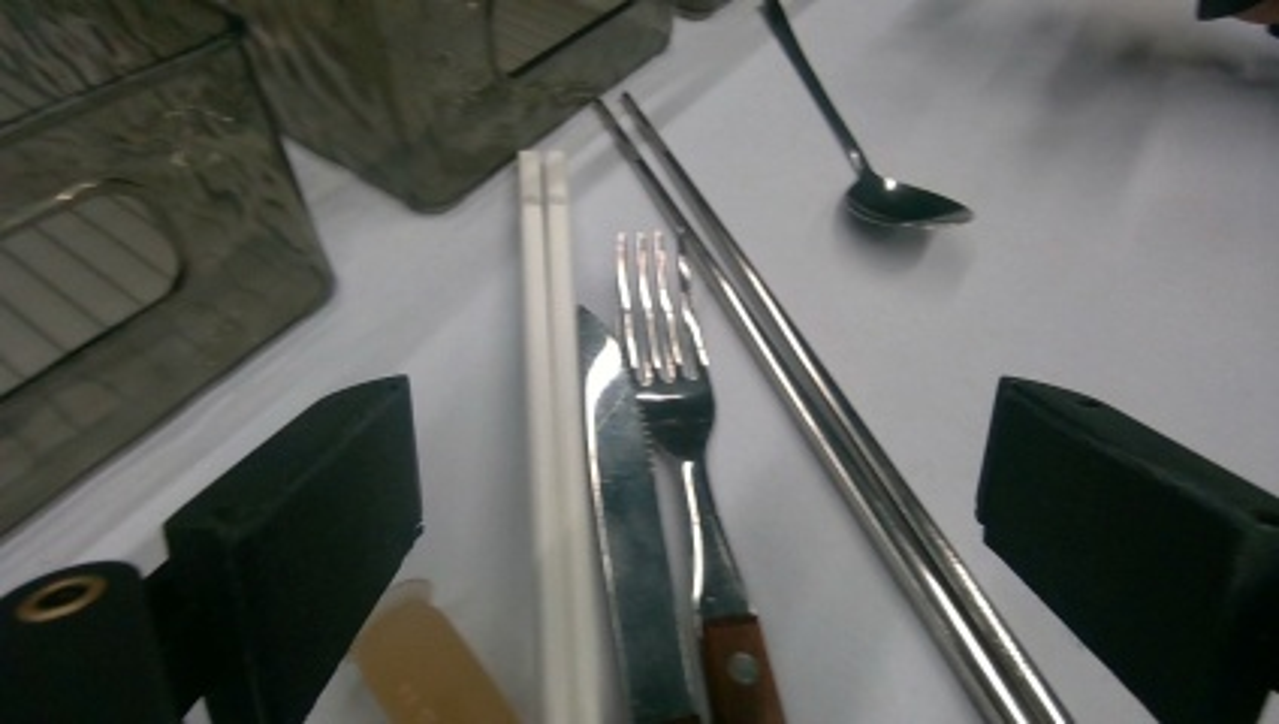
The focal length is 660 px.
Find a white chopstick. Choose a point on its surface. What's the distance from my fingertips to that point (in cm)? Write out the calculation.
Where the fingertips would meet: pixel (695, 405), depth: about 11.4 cm
White chopstick: pixel (571, 616), depth: about 14.3 cm
Forward = object depth - fingertip depth = 14.3 - 11.4 = 2.9 cm
Right of the fingertips: about -2.4 cm
Down from the fingertips: about 4.8 cm
Total distance = sqrt(forward^2 + right^2 + down^2) = sqrt(2.9^2 + (-2.4)^2 + 4.8^2) = 6.1 cm
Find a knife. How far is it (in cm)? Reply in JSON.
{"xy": [647, 638], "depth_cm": 13.6}
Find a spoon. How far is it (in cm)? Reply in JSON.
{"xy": [885, 203], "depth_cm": 22.3}
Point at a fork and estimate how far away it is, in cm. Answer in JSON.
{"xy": [668, 363], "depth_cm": 18.3}
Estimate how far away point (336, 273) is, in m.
0.20
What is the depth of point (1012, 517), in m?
0.09
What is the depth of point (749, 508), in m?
0.16
